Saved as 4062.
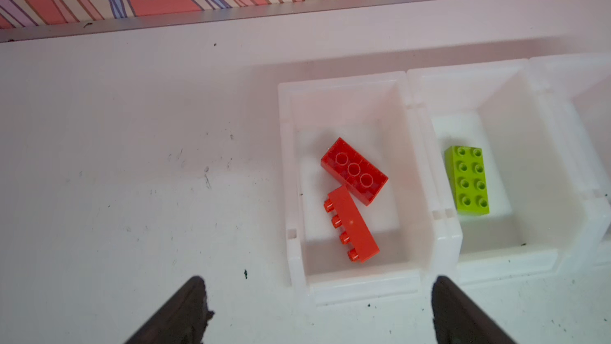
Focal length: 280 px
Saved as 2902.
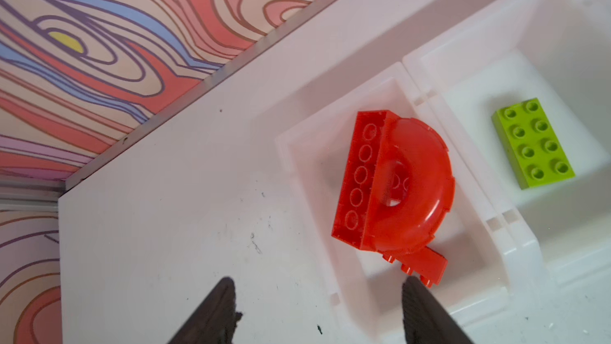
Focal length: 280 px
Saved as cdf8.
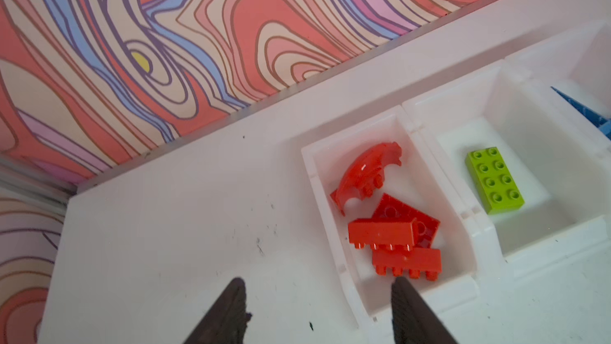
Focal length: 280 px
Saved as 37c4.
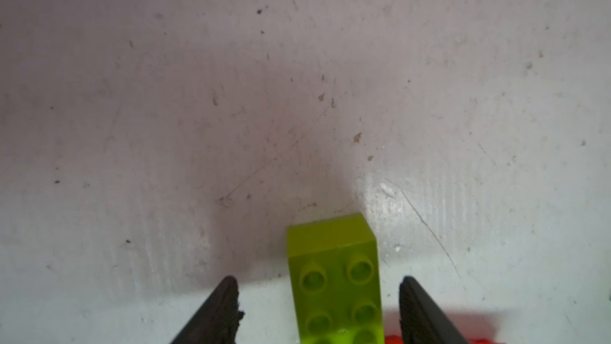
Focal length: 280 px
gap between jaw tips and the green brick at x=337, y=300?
about 0.4 inches

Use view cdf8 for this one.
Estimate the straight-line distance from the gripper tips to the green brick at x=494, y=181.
about 10.7 inches

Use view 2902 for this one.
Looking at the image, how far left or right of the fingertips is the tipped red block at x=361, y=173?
right 1.4 inches

